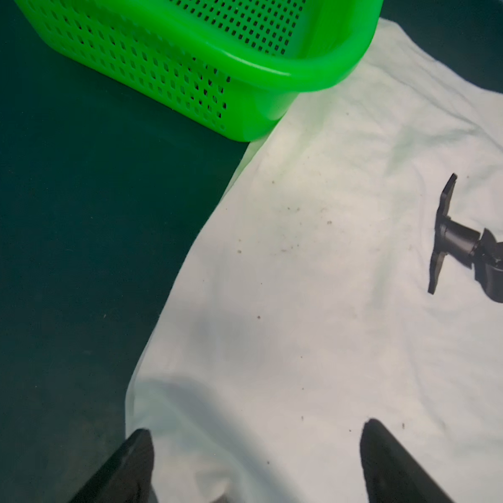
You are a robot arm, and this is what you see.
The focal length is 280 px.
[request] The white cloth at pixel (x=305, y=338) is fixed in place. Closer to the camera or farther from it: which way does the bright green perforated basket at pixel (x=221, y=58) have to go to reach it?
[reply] farther
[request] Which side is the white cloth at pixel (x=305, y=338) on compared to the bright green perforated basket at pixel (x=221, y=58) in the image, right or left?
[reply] right
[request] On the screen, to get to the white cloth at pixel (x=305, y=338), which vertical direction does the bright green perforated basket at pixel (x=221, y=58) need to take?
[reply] down
